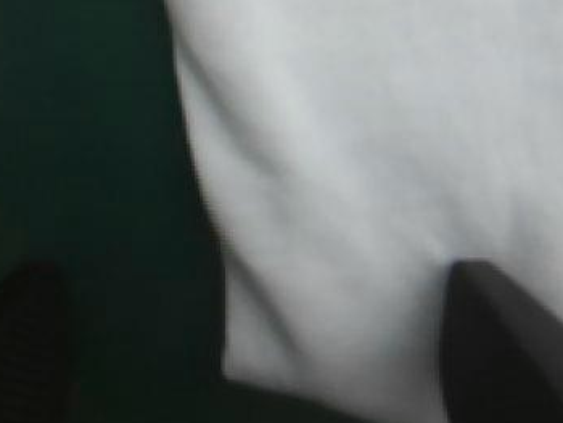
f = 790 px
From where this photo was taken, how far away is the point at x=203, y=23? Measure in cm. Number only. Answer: 10.2
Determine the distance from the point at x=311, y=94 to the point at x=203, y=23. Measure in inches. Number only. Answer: 0.7
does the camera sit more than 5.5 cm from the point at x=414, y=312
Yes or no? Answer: Yes
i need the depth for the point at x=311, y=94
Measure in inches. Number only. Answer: 4.3
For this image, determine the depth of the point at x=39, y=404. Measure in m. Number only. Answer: 0.109
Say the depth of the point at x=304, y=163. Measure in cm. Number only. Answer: 11.2
